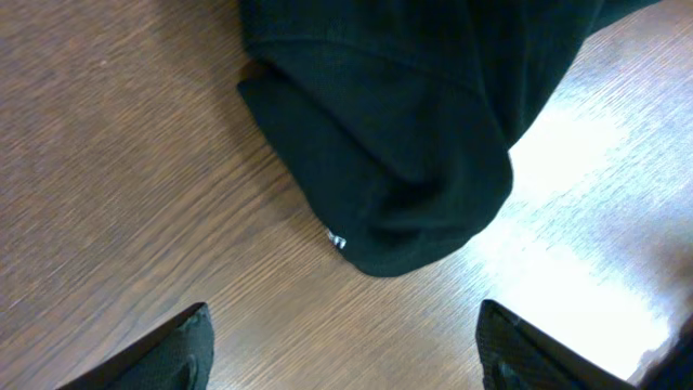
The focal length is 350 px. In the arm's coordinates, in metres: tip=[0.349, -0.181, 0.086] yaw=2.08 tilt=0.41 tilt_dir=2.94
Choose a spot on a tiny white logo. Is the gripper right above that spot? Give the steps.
Tiny white logo: pixel (340, 243)
Spot straight below the gripper: (296, 231)
Error right in the image ≈ 0.018 m
Error up in the image ≈ -0.002 m
Image right, in the arm's axes = (cos(yaw), sin(yaw)) = (cos(2.08), sin(2.08)) = (-0.487, 0.873)
Image up, in the arm's axes = (-sin(yaw), cos(yaw)) = (-0.873, -0.487)
Move = error right · image right + error up · image up = 0.018 · (-0.487, 0.873) + (-0.002) · (-0.873, -0.487) = (-0.007, 0.017) m
Target = tip + move = (0.349, -0.181) + (-0.007, 0.017) = (0.342, -0.164) m
Length of the move = √((-0.007)² + 0.017²) = 0.018 m
Lined up (within 0.02 m)? 0.018 < 0.02, so yes
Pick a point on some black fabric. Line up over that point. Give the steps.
Black fabric: pixel (395, 101)
Spot straight below the gripper: (296, 231)
Error right in the image ≈ 0.040 m
Error up in the image ≈ 0.065 m
Image right, in the arm's axes = (cos(yaw), sin(yaw)) = (cos(2.08), sin(2.08)) = (-0.487, 0.873)
Image up, in the arm's axes = (-sin(yaw), cos(yaw)) = (-0.873, -0.487)
Move = error right · image right + error up · image up = 0.040 · (-0.487, 0.873) + 0.065 · (-0.873, -0.487) = (-0.076, 0.003) m
Target = tip + move = (0.349, -0.181) + (-0.076, 0.003) = (0.273, -0.178) m
Length of the move = √((-0.076)² + 0.003²) = 0.076 m
Already lined up (within 0.02 m)? 0.076 ≥ 0.02, so no
